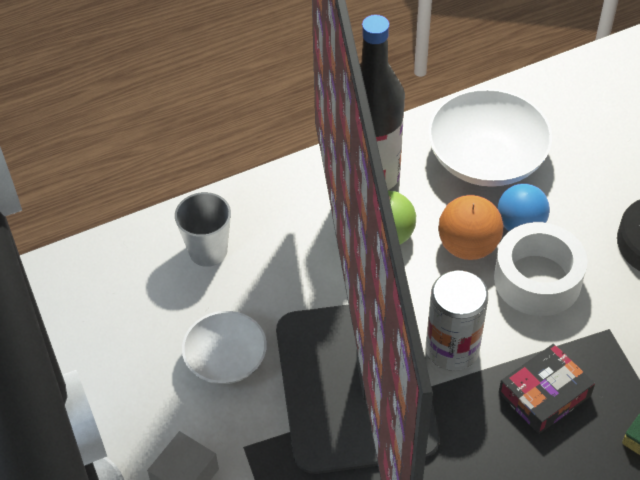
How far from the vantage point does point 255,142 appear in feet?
8.65

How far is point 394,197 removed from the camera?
155.1cm

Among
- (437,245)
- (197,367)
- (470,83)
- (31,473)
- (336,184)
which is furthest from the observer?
(470,83)

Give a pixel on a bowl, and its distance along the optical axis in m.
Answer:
(490,136), 1.693 m

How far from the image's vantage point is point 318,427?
1.42m

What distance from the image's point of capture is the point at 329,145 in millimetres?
1371

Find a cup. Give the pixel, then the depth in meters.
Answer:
(202, 221), 1.577 meters

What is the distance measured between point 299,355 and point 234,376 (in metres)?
0.08

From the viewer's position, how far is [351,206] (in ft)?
3.96

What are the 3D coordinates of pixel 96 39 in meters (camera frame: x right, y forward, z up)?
(-0.518, 2.837, 0.465)

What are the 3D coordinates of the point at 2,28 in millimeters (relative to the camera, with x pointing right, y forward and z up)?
(-743, 2865, 495)

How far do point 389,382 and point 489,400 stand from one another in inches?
16.34

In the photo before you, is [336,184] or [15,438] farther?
[336,184]

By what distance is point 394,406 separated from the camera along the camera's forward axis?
1.04m

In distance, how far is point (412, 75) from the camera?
2.75 metres

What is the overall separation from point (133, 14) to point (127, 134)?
14.98 inches

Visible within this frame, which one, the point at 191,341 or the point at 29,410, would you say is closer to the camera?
the point at 29,410

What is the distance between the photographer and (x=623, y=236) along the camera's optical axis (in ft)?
5.09

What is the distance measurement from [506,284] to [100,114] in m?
1.42
